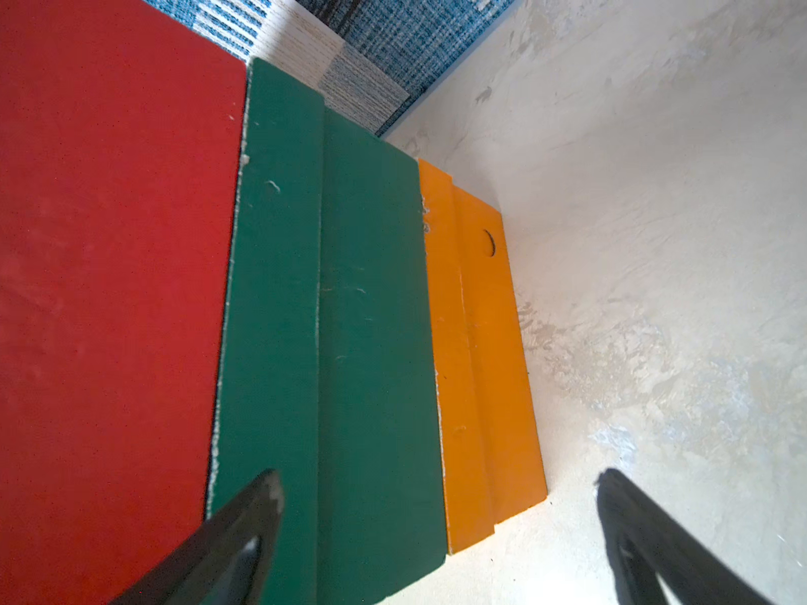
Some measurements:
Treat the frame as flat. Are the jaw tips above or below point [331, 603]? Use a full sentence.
In the frame, the jaw tips are above point [331, 603].
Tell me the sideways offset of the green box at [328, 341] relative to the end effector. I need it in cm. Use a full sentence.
For the fingers to line up with the green box at [328, 341], the hand should shift 5.7cm left.
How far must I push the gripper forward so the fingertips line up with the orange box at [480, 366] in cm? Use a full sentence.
Along the tool axis, the orange box at [480, 366] sits beyond the tool tip by 14.8cm.
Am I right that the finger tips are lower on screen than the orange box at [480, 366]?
Yes.
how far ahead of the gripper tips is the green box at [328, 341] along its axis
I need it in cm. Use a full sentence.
The approach-axis offset between the TCP and the green box at [328, 341] is 8.1cm.
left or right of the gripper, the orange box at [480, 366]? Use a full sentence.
The lateral correction needed for the orange box at [480, 366] is to the right.
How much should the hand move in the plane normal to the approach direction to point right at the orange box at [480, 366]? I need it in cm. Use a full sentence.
The sideways and vertical offset from the gripper's axis to the orange box at [480, 366] is 2.9cm right and 7.0cm down.
